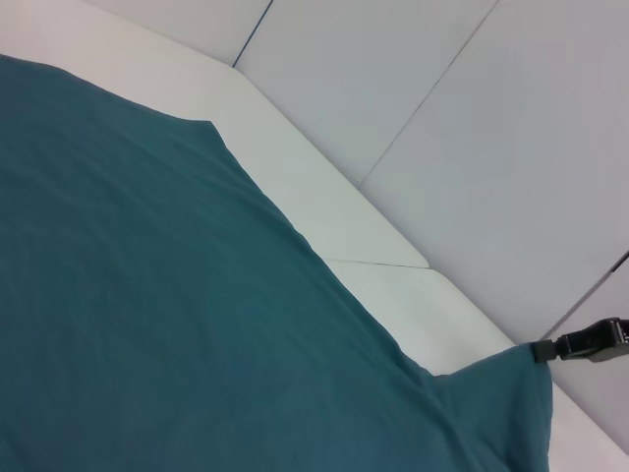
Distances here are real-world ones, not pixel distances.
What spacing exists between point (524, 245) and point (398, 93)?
31.3 cm

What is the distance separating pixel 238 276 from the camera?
0.521 m

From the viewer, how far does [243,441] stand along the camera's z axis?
1.195ft

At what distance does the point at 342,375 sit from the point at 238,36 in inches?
32.44

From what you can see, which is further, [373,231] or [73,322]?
[373,231]

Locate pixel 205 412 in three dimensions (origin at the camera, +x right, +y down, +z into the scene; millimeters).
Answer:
(-62, 104, 364)

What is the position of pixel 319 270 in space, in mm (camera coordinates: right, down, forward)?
(13, 32, 628)

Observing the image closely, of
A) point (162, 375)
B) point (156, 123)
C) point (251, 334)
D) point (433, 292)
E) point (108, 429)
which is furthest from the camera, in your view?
point (433, 292)

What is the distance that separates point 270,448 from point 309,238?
35.2 cm

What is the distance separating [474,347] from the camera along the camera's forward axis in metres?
0.738

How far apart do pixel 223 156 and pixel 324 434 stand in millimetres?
408

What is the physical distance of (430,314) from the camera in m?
0.743

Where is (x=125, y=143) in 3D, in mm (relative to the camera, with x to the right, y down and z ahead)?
(-182, -97, 601)

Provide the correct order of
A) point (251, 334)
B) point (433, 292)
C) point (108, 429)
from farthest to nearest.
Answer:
point (433, 292) > point (251, 334) > point (108, 429)

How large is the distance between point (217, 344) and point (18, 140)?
236mm

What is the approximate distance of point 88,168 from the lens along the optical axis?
0.517 metres

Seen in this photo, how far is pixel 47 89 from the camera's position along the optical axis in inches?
22.99

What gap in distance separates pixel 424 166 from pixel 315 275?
15.61 inches

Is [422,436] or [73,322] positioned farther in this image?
[422,436]

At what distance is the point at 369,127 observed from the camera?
100.2 cm

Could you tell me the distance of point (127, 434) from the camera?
0.316 m

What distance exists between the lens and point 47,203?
1.448ft

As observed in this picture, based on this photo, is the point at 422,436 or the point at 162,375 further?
the point at 422,436
